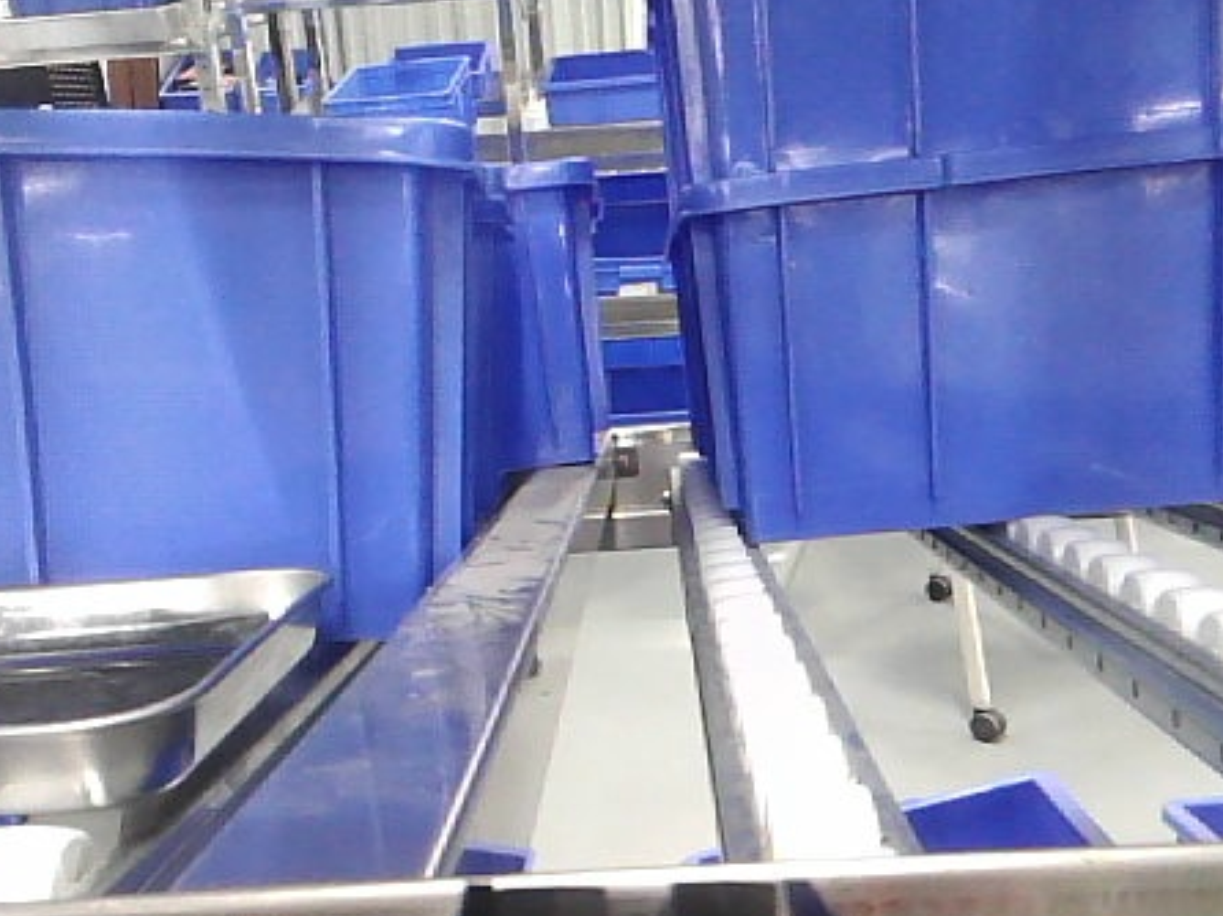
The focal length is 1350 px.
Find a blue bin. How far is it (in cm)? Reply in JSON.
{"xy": [61, 346], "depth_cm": 45.4}
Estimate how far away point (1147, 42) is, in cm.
61.1
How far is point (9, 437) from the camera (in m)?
0.459
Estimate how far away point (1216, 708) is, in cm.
45.1
